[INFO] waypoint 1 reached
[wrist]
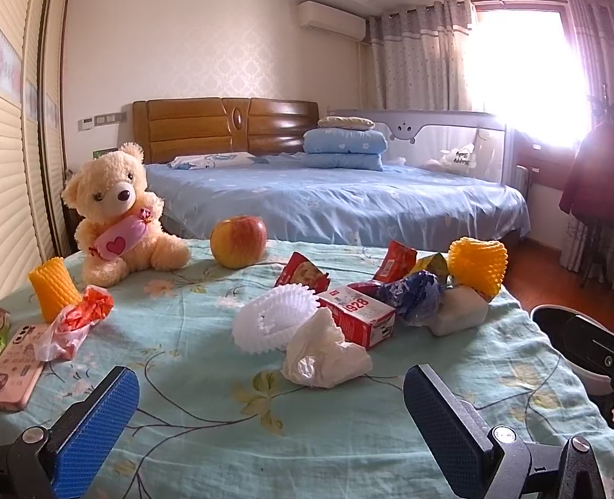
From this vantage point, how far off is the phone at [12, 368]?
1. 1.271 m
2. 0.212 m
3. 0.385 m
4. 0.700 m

2

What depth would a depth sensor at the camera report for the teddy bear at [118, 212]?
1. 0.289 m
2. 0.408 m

2

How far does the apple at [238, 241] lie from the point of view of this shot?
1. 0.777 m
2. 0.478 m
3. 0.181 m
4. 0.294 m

2

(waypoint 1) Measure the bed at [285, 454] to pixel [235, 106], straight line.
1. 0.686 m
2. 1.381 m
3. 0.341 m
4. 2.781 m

4

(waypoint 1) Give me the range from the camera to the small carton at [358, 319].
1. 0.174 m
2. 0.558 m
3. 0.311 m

3

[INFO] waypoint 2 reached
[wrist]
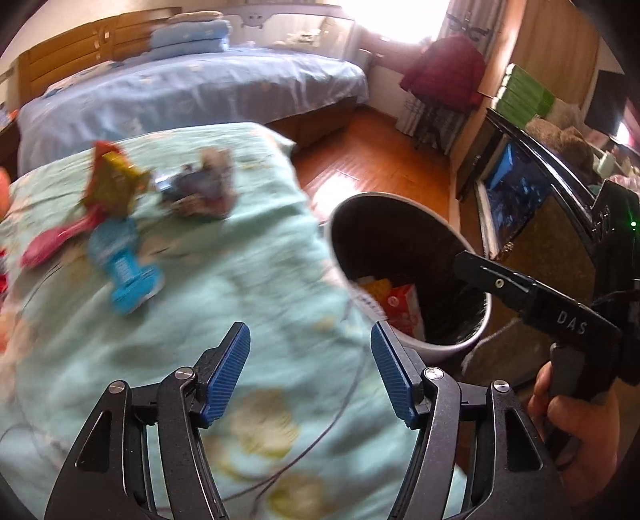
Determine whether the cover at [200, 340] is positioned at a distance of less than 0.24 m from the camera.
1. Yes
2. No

1

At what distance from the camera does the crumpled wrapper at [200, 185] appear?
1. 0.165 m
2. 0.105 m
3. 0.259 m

1

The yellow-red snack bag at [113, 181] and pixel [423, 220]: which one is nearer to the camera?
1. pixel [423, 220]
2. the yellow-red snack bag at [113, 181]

2

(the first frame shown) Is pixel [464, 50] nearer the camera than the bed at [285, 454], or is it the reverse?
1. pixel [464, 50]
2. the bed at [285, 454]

2

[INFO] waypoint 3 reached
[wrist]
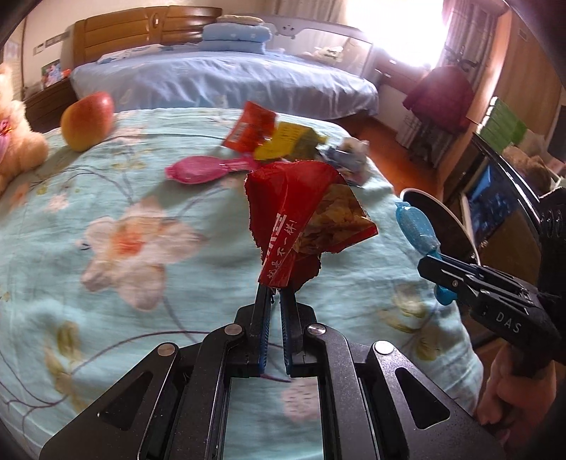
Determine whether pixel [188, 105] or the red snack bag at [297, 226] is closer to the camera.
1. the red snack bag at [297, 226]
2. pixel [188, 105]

1

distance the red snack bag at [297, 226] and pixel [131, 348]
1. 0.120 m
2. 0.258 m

1

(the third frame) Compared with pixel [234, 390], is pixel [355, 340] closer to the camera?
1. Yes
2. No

2

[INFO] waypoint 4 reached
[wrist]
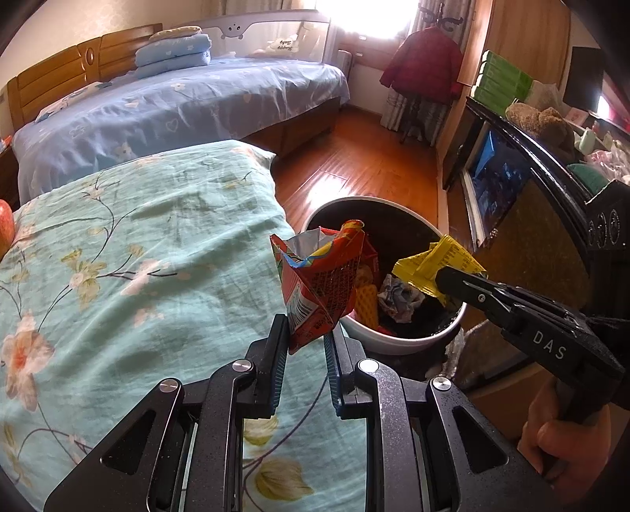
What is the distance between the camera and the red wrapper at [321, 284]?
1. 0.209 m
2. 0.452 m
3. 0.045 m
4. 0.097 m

4

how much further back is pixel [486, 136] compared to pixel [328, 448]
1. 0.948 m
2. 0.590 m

2

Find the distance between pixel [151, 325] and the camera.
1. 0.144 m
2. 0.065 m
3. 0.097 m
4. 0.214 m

1

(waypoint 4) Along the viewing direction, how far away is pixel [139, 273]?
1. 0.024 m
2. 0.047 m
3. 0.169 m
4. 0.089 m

3

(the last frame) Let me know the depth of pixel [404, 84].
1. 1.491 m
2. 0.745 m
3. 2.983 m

1

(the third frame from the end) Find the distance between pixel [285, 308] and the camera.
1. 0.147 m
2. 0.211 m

1

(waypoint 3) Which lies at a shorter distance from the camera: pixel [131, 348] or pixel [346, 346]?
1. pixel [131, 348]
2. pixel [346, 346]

2

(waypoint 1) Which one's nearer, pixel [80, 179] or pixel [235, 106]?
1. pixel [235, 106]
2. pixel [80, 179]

2

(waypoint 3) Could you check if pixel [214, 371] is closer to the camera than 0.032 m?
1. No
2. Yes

1

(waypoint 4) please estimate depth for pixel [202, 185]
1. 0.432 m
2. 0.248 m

2

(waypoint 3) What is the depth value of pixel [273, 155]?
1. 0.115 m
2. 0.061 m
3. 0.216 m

3

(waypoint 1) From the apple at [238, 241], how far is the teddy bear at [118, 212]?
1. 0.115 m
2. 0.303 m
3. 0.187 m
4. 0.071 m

3

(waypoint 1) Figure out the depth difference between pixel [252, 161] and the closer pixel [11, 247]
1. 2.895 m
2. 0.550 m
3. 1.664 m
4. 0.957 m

3

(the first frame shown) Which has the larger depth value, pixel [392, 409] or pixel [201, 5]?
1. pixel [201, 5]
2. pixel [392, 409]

1

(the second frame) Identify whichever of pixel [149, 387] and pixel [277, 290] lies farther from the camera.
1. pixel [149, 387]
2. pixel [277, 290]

2

